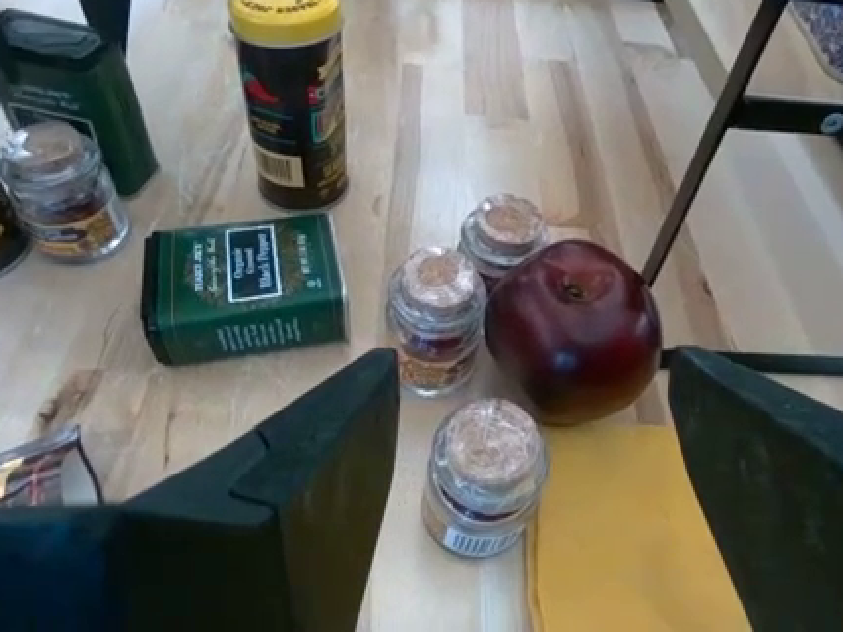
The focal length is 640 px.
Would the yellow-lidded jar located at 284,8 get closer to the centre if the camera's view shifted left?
yes
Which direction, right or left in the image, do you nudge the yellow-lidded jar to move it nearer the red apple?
right
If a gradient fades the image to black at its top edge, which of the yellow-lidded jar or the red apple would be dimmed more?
the yellow-lidded jar
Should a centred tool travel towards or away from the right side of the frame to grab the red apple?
towards
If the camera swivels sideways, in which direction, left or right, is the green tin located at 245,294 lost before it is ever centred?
right
